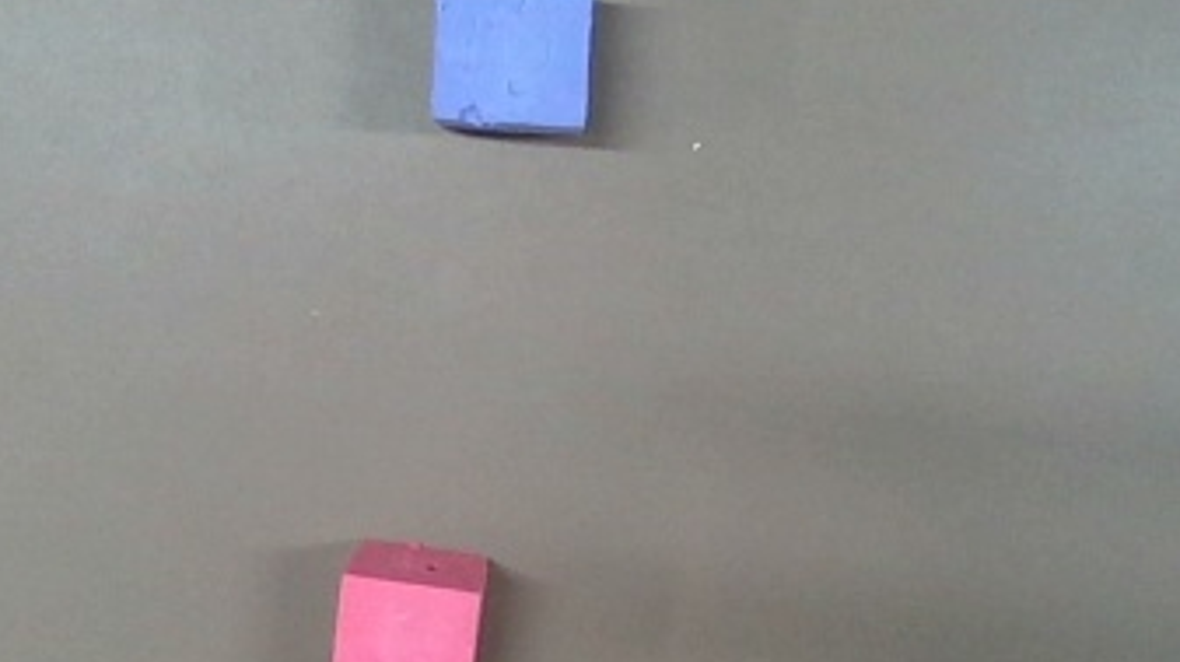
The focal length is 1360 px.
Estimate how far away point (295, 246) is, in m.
0.608
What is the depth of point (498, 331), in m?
0.611
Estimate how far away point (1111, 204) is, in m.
0.586
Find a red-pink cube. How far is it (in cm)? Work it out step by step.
Pixel: (411, 600)
Opposite edges: (336, 619), (478, 639)
Apparent span = √((478 - 336)² + (639 - 619)²) = 143 px
True span ≈ 6.1 cm
Depth = focal length × true span / apparent span = 1360 × 6.1 / 143 = 58.0 cm
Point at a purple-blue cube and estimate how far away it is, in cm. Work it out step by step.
Pixel: (512, 47)
Opposite edges: (434, 46), (591, 53)
Apparent span = √((591 - 434)² + (53 - 46)²) = 157 px
True span ≈ 6.2 cm
Depth = focal length × true span / apparent span = 1360 × 6.2 / 157 = 53.7 cm
